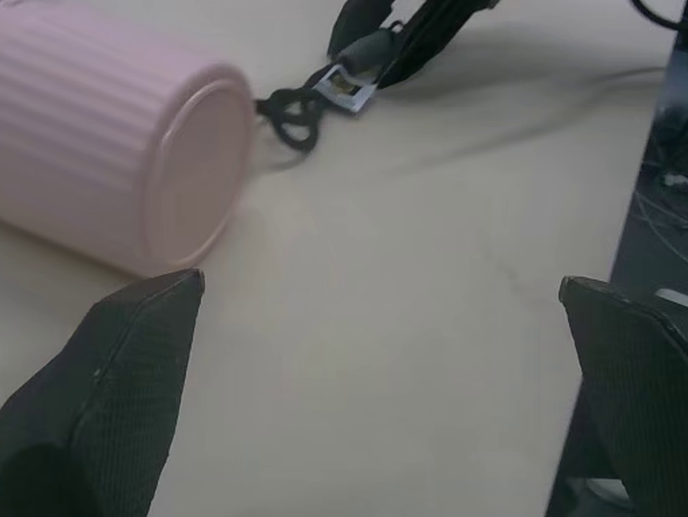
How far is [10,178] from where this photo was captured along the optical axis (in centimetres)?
15.6

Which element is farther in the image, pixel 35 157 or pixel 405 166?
pixel 405 166

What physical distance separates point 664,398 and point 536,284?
132mm

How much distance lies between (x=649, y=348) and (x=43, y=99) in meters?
0.16

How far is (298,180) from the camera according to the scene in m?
0.23

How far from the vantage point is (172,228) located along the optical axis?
0.17m

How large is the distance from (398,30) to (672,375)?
0.27 meters

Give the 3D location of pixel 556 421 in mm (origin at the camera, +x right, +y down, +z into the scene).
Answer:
(63, 48, 155)

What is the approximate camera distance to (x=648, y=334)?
0.245 feet

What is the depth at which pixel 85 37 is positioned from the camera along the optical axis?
0.513ft

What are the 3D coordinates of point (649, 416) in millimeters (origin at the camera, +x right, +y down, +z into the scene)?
(42, 22, 72)

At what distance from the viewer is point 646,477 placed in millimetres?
72

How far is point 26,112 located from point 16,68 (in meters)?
0.01

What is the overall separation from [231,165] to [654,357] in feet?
0.50

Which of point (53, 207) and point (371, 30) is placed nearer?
point (53, 207)

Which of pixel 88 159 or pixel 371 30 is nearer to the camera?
pixel 88 159

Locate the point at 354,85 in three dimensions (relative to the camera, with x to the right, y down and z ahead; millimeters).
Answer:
(5, -90, 278)

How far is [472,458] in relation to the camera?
5.67 inches

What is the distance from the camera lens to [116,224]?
0.509 feet

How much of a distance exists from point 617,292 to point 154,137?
0.12 metres

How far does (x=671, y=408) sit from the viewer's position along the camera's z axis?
68 millimetres
